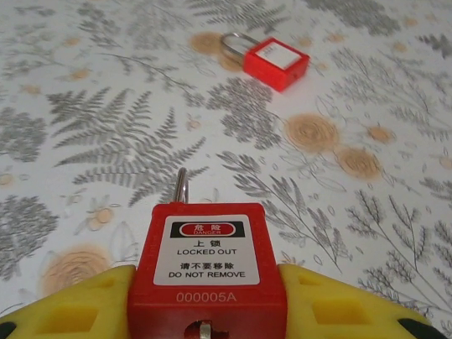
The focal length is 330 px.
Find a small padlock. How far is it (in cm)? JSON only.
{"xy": [270, 61], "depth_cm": 28.0}
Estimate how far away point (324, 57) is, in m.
0.318
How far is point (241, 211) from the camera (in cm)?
10.9
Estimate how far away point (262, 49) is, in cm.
29.2
